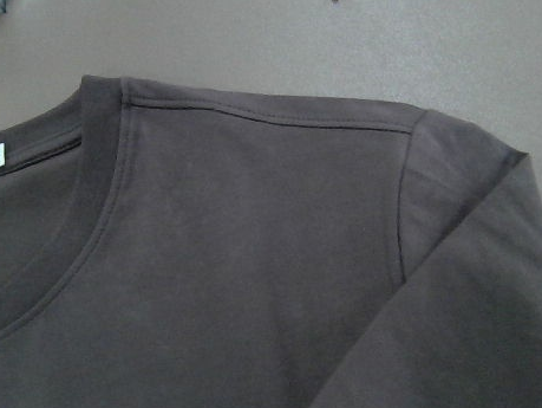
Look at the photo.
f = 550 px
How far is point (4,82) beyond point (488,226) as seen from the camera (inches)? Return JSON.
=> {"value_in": 2.3}
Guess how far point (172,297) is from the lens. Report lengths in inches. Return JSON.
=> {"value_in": 8.5}
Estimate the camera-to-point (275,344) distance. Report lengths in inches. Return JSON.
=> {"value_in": 8.1}
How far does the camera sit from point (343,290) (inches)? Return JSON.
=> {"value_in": 8.2}
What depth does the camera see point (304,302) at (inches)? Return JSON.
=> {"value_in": 8.2}
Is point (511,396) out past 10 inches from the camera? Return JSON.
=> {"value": false}
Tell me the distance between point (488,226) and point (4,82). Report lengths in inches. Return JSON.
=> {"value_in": 9.2}
